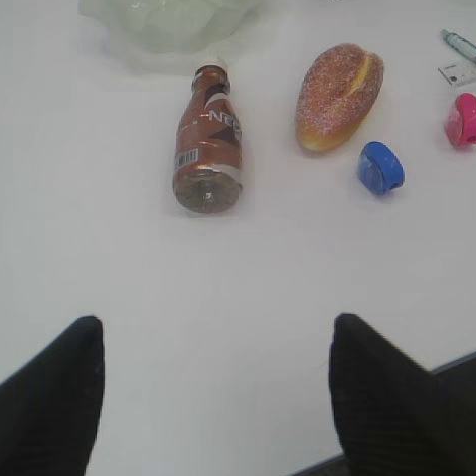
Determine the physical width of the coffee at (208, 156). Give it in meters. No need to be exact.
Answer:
0.05
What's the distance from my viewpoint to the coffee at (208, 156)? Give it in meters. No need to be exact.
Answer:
0.39
